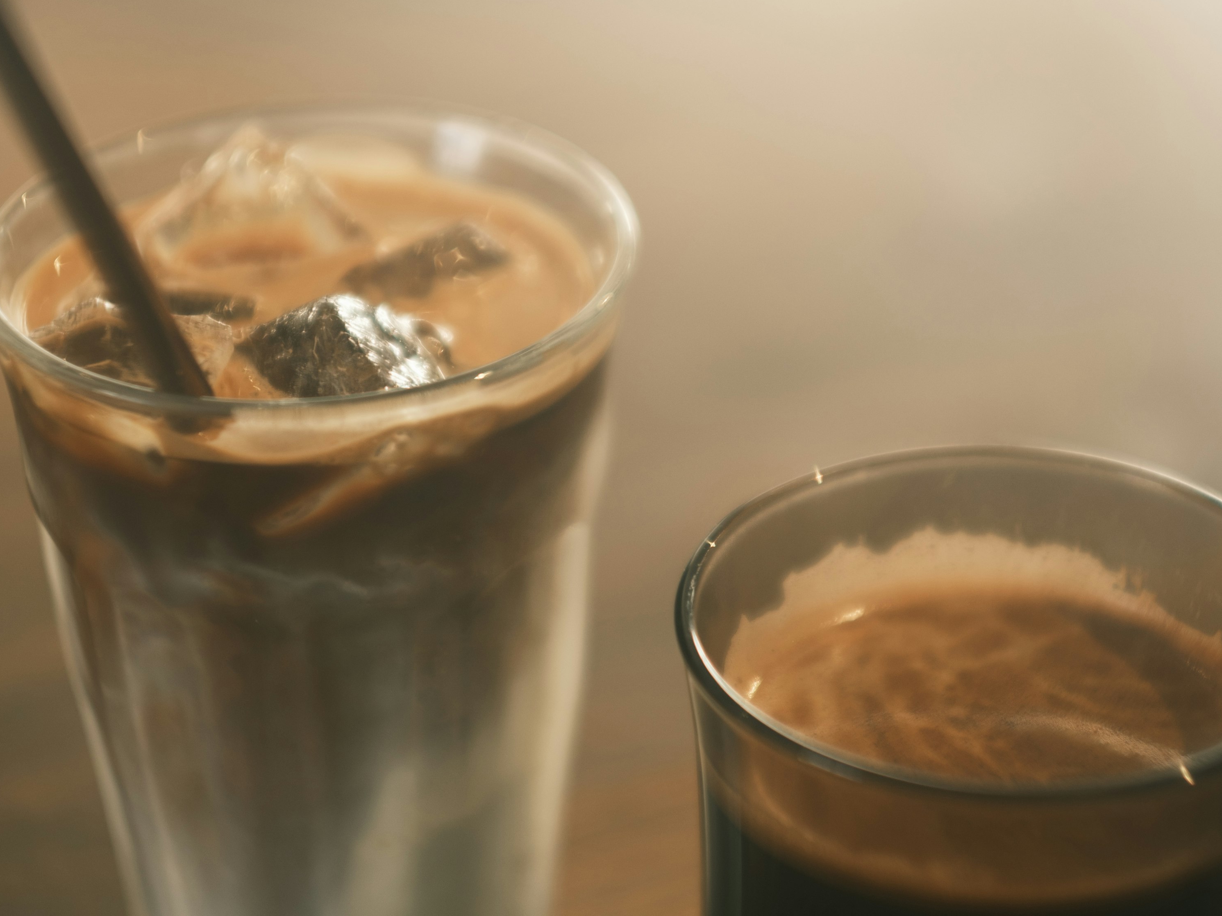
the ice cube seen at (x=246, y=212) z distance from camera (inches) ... 12.8
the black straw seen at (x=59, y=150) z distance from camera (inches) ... 10.6
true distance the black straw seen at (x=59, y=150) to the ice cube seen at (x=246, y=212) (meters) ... 0.058
